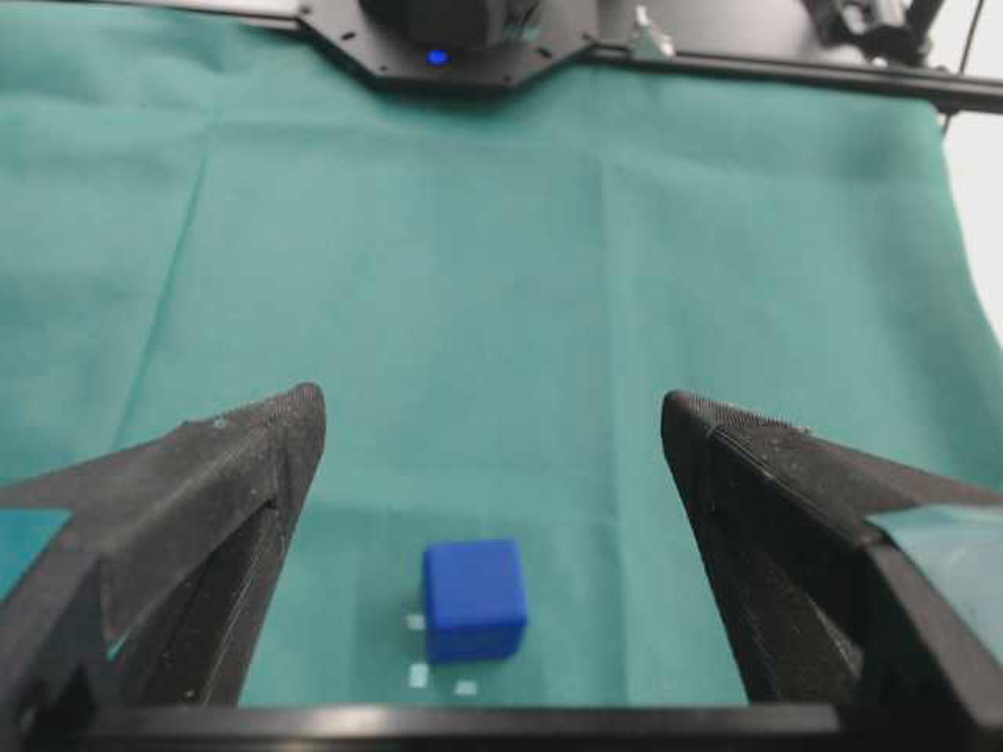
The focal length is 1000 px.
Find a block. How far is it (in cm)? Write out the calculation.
Position in the image: (474, 599)
Edges: (470, 541), (479, 660)
Size in the image = √((479 - 470)² + (660 - 541)²) = 119 px
Real size ≈ 5.0 cm
Depth = focal length × real size / size in the image = 1000 × 5.0 / 119 = 42.0 cm
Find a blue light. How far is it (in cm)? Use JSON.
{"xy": [436, 58], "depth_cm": 63.0}
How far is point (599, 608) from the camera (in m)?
0.44
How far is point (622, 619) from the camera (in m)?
0.44
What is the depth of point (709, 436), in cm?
14.2
